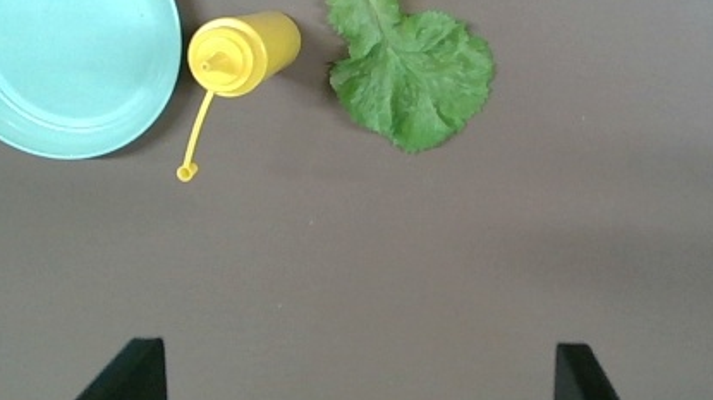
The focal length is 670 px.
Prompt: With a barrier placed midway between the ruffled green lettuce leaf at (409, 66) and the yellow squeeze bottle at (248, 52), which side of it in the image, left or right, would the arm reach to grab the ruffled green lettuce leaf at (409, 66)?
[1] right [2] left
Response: [1]

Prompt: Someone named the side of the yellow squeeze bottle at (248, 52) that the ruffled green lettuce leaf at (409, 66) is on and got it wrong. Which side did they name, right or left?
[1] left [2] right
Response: [1]

